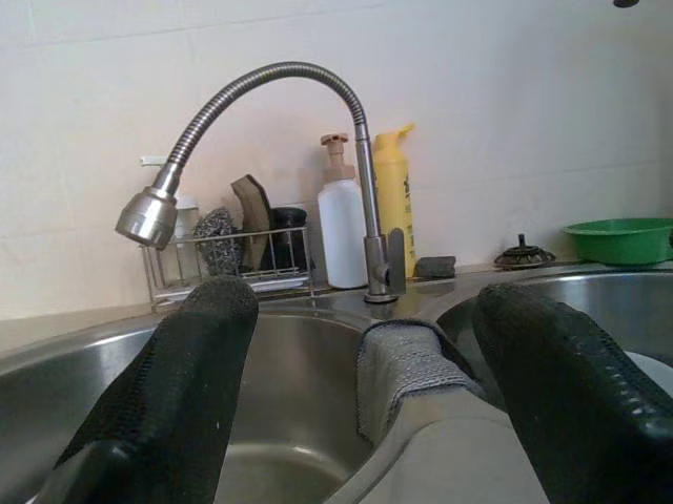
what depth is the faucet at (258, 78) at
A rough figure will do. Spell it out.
Three hundred ninety-six millimetres
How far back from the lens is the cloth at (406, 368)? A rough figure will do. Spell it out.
Two hundred ninety-seven millimetres
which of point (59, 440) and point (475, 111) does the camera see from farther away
Point (475, 111)
